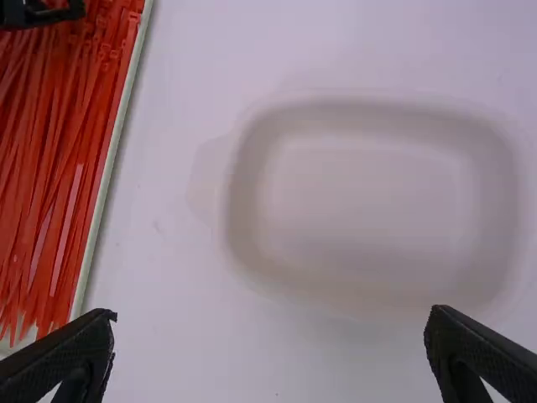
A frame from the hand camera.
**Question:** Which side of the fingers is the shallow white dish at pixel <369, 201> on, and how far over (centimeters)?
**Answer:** 7.3 centimeters right

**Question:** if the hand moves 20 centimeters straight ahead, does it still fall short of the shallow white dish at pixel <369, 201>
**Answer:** no

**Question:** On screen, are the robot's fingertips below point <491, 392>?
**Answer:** no

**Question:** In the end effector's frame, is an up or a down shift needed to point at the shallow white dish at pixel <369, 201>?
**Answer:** down

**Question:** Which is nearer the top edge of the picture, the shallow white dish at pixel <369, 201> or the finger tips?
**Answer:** the shallow white dish at pixel <369, 201>

